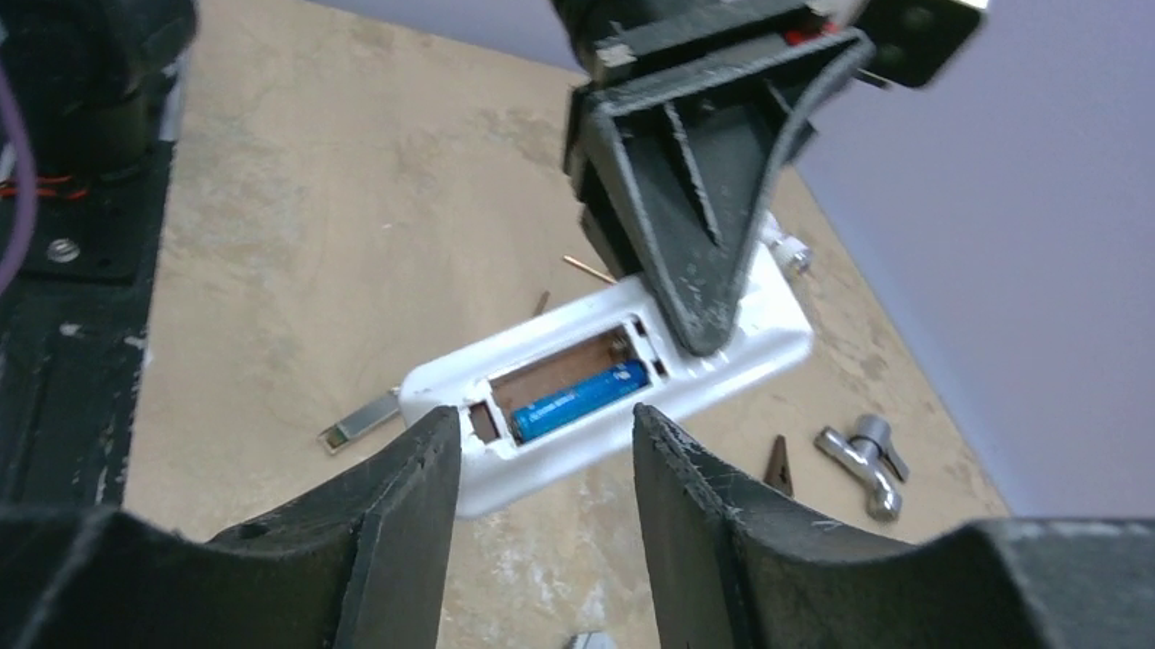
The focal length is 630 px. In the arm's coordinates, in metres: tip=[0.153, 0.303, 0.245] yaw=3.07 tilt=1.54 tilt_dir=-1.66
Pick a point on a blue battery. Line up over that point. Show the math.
Blue battery: pixel (567, 405)
Spot straight below the gripper: (480, 504)
Error right in the picture: about 0.019 m
Error up in the picture: about 0.026 m
Picture right, in the arm's axes = (cos(yaw), sin(yaw)) = (cos(3.07), sin(3.07)) = (-0.997, 0.072)
Picture up, in the arm's axes = (-sin(yaw), cos(yaw)) = (-0.072, -0.997)
Move = error right * picture right + error up * picture up = 0.019 * (-0.997, 0.072) + 0.026 * (-0.072, -0.997) = (-0.021, -0.025) m
Target = tip + move = (0.153, 0.303) + (-0.021, -0.025) = (0.132, 0.278) m
Length of the move = sqrt((-0.021)^2 + (-0.025)^2) = 0.033 m
Lined up before the move (within 0.02 m)? 0.033 >= 0.02, so no
